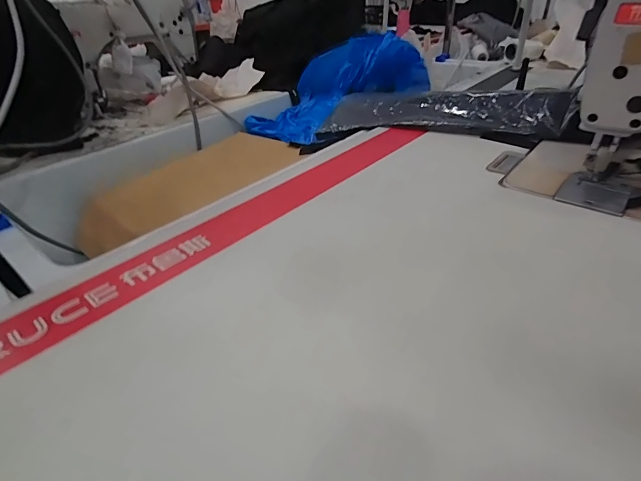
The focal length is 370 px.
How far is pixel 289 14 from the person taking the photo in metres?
0.92

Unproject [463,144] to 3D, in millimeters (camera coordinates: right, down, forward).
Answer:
(212, -141, 529)

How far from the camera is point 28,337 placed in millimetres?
279

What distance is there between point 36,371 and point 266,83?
2.731 ft

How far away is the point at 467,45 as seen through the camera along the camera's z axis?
133.1 cm

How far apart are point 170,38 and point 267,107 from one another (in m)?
0.33

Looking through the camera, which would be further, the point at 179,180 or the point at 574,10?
the point at 574,10

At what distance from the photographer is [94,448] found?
0.713 feet

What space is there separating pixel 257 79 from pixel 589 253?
2.737ft

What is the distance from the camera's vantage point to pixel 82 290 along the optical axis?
0.32 metres

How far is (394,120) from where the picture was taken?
601 millimetres

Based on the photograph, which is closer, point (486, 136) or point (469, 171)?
point (469, 171)

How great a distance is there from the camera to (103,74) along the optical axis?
905 mm

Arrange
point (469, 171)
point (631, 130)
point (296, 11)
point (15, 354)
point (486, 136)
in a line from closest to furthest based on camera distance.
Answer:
point (15, 354)
point (631, 130)
point (469, 171)
point (486, 136)
point (296, 11)

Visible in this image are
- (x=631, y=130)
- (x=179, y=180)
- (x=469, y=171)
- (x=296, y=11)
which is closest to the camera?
(x=631, y=130)

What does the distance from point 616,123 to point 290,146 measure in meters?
0.47

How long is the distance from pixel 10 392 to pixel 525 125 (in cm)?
62.7

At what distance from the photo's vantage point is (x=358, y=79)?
0.78m

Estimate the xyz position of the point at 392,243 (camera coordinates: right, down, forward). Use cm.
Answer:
(7.9, 0.3, 39.5)

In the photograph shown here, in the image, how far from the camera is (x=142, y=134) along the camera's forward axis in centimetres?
70.1

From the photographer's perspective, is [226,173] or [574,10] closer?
[226,173]

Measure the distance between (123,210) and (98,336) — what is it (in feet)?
1.22

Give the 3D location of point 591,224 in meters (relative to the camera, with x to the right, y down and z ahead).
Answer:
(0.271, -0.016, 0.353)
